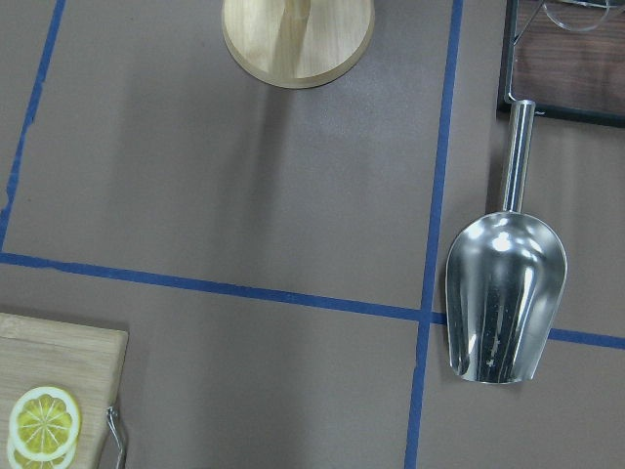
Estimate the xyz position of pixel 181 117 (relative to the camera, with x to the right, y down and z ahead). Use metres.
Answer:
(-0.128, -0.112, 0.437)

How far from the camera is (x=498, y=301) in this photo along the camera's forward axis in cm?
36.9

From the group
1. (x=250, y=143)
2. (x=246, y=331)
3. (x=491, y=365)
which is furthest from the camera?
(x=250, y=143)

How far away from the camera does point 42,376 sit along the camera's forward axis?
38.4 centimetres

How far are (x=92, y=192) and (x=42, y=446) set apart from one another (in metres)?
0.221

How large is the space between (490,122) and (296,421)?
32.9 centimetres

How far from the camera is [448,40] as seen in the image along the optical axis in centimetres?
44.6

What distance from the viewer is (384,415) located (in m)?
0.392

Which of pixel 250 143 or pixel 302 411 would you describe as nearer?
pixel 302 411

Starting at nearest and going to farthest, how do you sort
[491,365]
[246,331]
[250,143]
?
[491,365]
[246,331]
[250,143]

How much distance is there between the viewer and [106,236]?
1.377ft

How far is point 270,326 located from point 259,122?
7.62 inches

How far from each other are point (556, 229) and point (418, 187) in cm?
13.1

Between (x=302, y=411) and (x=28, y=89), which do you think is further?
(x=28, y=89)

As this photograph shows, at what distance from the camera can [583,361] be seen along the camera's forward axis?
39.7 cm

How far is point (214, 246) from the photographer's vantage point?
417 mm

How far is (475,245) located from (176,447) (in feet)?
1.009

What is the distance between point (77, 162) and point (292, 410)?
0.306 meters

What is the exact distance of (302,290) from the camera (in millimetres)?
410

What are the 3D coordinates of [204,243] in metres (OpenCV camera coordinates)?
(-0.101, 0.010, 0.418)

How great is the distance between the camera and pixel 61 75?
446 millimetres

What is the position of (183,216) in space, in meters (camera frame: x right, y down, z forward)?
(-0.122, -0.016, 0.422)
